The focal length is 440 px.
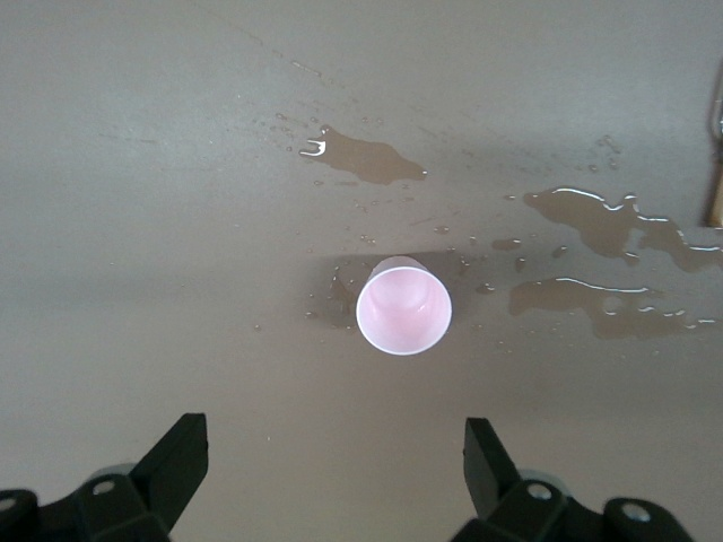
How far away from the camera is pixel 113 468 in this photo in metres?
0.50

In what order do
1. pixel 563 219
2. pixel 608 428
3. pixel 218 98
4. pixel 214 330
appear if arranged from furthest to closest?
pixel 608 428, pixel 214 330, pixel 563 219, pixel 218 98

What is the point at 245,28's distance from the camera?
375 millimetres

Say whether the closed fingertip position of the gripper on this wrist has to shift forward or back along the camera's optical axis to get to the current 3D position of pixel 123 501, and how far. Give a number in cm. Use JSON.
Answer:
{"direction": "back", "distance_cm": 6.2}

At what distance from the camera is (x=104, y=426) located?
19.18 inches

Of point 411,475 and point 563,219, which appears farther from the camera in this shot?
point 411,475

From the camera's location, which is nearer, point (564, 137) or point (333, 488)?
point (564, 137)

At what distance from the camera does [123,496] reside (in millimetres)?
104

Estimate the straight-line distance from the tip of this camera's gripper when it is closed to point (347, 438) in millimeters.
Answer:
348

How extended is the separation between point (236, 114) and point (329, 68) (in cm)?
9.3

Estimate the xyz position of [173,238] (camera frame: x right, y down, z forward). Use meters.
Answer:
(-0.187, -0.036, 0.427)

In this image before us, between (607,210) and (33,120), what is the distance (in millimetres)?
541

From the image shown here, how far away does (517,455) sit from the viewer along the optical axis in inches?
19.50

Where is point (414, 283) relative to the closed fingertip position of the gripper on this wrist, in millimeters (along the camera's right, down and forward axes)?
(58, -54, 261)

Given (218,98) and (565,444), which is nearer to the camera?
(218,98)

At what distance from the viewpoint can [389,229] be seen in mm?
424

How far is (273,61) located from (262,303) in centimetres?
22.6

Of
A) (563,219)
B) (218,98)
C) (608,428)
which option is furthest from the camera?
(608,428)

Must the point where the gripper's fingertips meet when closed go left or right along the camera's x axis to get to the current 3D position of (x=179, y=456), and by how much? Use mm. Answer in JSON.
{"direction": "left", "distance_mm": 45}

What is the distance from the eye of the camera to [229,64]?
38.3 centimetres

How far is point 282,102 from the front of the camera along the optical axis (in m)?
0.39

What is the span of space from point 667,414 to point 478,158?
35.6 cm

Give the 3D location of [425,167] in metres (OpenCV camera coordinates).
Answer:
(0.056, -0.100, 0.406)

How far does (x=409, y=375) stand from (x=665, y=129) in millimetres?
338

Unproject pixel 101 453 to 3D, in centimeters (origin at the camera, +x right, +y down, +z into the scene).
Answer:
(-30.3, 20.4, 49.7)

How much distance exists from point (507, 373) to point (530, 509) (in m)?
0.39

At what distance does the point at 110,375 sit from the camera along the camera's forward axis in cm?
46.9
